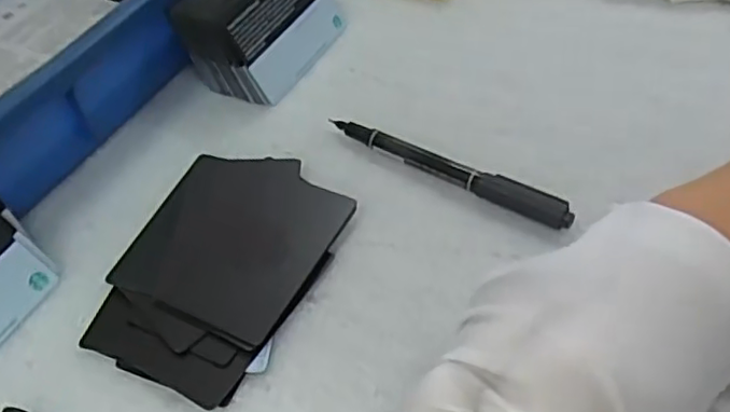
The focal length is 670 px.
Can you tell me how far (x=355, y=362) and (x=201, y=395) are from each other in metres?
0.061

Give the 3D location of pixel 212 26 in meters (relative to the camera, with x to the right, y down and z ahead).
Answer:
(-0.081, -0.095, 0.355)

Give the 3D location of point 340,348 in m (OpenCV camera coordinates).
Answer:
(-0.010, 0.058, 0.272)

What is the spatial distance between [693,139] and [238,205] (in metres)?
0.233

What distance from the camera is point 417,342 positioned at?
27.1 cm

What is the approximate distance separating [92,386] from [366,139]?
0.563ft

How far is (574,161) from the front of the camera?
1.096ft

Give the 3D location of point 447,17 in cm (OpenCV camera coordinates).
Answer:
(5.1, -11.6, 41.4)

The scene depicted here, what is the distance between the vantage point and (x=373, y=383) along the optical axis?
259 mm

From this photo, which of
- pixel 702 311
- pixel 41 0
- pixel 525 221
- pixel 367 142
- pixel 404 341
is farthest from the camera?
pixel 41 0

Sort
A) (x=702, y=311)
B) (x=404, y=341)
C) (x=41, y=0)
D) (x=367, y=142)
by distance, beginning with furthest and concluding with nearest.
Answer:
(x=41, y=0) → (x=367, y=142) → (x=404, y=341) → (x=702, y=311)

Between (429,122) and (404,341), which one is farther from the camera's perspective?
(429,122)

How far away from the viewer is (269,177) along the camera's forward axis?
0.331m

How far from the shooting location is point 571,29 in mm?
398

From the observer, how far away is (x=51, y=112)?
1.064 ft

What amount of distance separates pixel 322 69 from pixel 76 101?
138 millimetres

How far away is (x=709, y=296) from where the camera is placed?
208 millimetres

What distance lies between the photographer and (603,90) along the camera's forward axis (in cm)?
36.7

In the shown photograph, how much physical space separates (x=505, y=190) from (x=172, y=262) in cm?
15.5

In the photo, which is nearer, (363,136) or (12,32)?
(363,136)

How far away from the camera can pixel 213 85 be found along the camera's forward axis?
386 millimetres

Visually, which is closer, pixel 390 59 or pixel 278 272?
pixel 278 272

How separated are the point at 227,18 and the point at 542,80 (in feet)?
0.576
